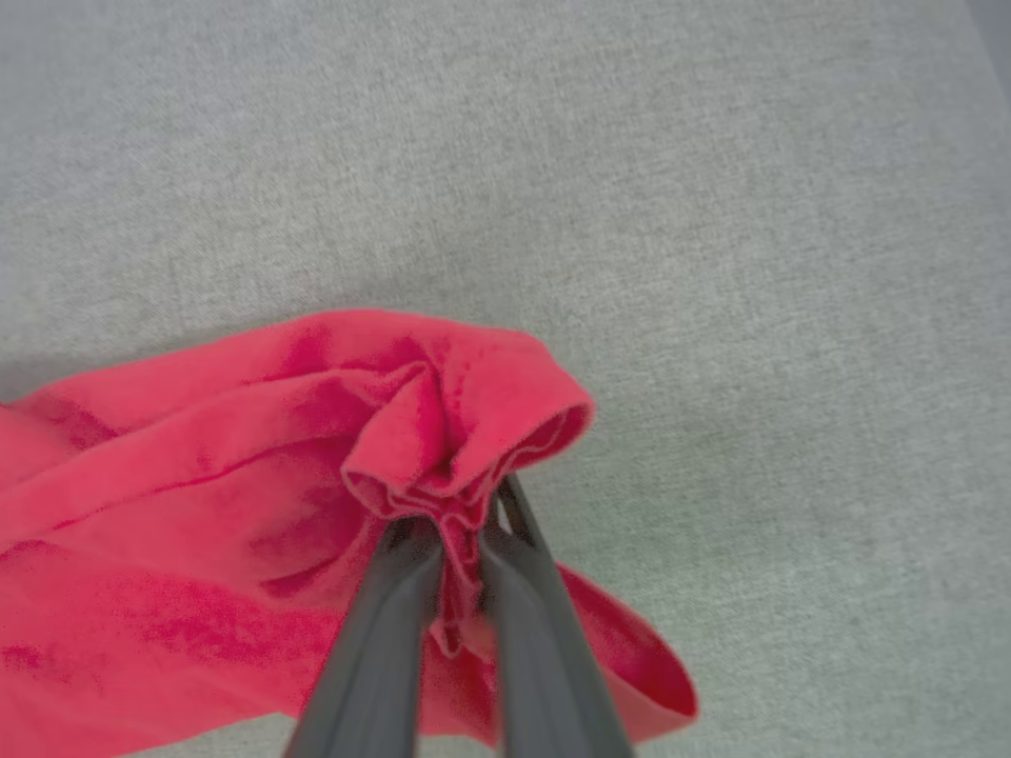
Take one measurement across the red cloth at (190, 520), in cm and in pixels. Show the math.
True size ≈ 12.5 cm
Edges: (160, 356), (229, 723)
Apparent size = √((229 - 160)² + (723 - 356)²) = 373 px
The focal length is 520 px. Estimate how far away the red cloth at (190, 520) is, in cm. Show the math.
Distance from the camera = focal length · true size / apparent size = 520 · 12.5 / 373 = 17.4 cm
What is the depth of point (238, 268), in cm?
19.8
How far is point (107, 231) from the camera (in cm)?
21.0
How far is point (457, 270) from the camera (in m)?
0.186
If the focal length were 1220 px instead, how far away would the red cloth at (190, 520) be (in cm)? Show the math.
Distance from the camera = focal length · true size / apparent size = 1220 · 12.5 / 373 = 40.9 cm
